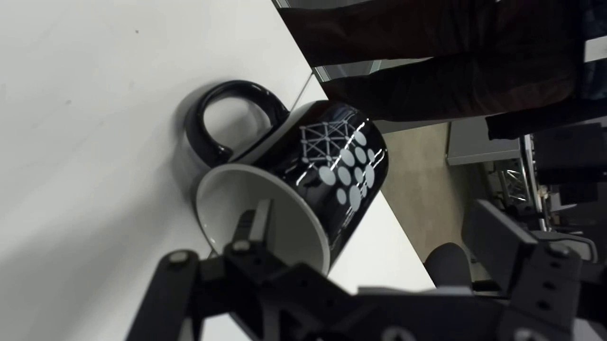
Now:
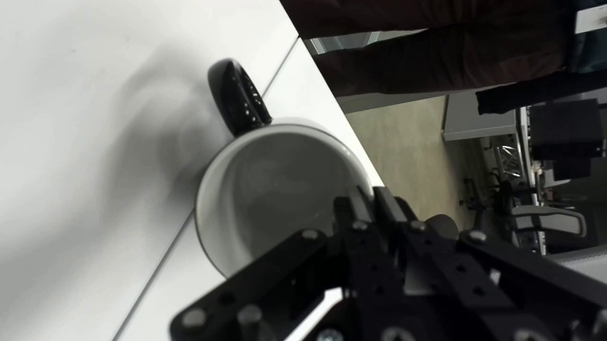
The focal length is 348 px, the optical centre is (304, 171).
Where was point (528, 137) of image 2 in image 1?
[533, 161]
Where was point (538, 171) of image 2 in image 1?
[545, 196]
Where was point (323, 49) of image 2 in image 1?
[328, 77]
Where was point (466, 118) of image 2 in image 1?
[470, 143]
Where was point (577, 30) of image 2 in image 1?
[587, 59]
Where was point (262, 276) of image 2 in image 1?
on the gripper
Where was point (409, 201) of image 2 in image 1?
[415, 226]
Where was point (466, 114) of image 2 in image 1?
[472, 139]
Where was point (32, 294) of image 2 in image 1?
out of view
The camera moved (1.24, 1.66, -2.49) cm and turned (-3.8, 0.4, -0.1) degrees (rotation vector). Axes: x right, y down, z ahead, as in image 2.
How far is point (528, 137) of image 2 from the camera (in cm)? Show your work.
Match in image 1: (533, 161)
Lens distortion: small
Corrected for the turn = (533, 161) rotated by (3.8, -0.4, 0.1) degrees = (530, 138)
Disparity in x = 530 - 528 = 2 px, too small to triangulate
Estimated depth: about 408.0 cm
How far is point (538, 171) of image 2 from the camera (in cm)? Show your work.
Match in image 1: (545, 196)
Lens distortion: small
Corrected for the turn = (545, 196) rotated by (3.8, -0.4, 0.1) degrees = (541, 173)
Disparity in x = 541 - 538 = 3 px, too small to triangulate
Estimated depth: about 443.7 cm
